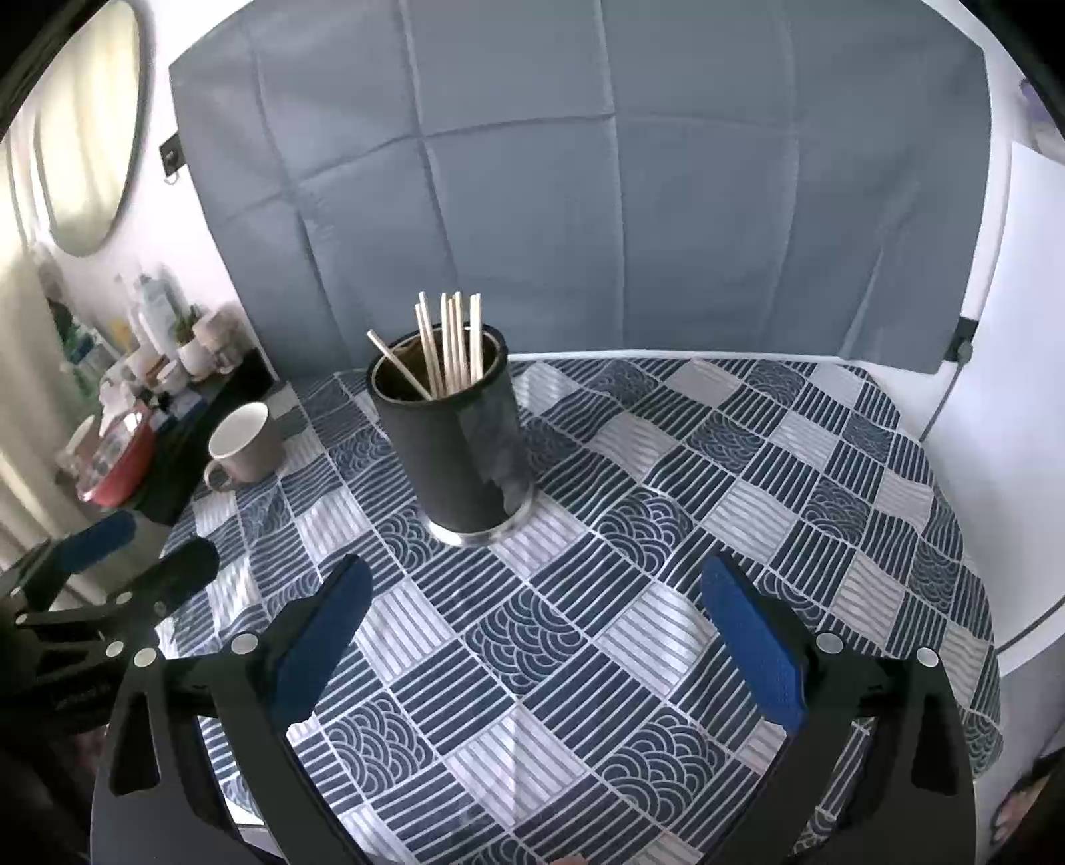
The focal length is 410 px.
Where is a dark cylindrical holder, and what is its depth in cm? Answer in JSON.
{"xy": [460, 446], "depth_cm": 28.3}
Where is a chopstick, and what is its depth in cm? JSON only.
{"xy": [390, 358], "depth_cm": 30.6}
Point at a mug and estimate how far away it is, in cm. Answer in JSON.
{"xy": [245, 448], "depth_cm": 40.3}
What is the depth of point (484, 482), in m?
0.315
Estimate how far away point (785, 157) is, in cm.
30.5
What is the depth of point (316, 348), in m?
0.573
